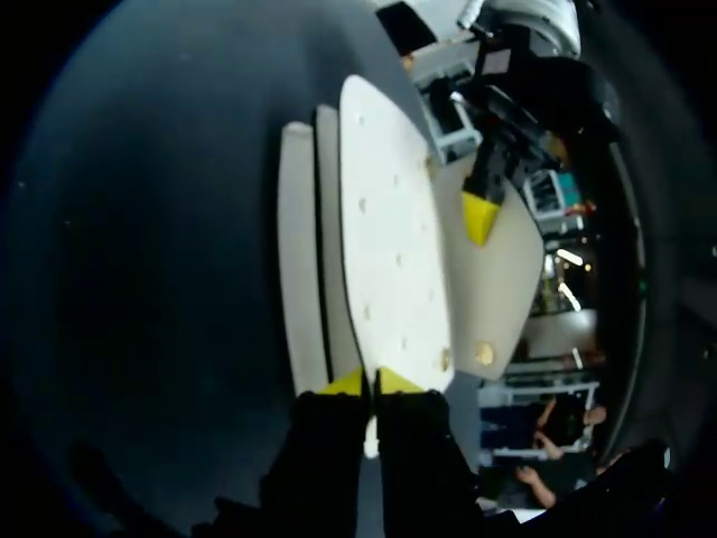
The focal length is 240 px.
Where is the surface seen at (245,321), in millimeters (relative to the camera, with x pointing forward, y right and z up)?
(109, -63, -21)

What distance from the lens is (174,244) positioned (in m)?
0.082

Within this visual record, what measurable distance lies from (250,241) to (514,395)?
3453 mm

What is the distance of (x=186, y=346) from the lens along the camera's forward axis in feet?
0.267

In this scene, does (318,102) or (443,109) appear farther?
(443,109)

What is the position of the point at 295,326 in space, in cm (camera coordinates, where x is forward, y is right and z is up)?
(12.6, -4.2, -2.6)

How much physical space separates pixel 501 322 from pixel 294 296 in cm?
14.8

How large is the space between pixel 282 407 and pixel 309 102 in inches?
9.13

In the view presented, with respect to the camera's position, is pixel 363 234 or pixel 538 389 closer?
pixel 363 234

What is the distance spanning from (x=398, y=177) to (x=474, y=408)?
46.8cm

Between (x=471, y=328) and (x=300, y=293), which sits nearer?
(x=300, y=293)

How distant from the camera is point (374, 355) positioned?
112 mm

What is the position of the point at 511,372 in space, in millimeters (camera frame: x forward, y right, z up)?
(2491, 1795, -1185)

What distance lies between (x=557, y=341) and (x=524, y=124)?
169.24 inches

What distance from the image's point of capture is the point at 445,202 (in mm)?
205

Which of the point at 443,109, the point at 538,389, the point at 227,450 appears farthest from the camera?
the point at 443,109

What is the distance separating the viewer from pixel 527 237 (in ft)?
0.462

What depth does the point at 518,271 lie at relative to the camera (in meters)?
0.149

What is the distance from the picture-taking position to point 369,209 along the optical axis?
120 millimetres

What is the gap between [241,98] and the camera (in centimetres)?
11.0

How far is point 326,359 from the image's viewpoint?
0.133 meters

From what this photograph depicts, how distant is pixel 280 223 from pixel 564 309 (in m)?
4.361

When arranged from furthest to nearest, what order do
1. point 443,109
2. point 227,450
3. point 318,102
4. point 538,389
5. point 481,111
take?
point 443,109 > point 538,389 > point 318,102 > point 481,111 > point 227,450
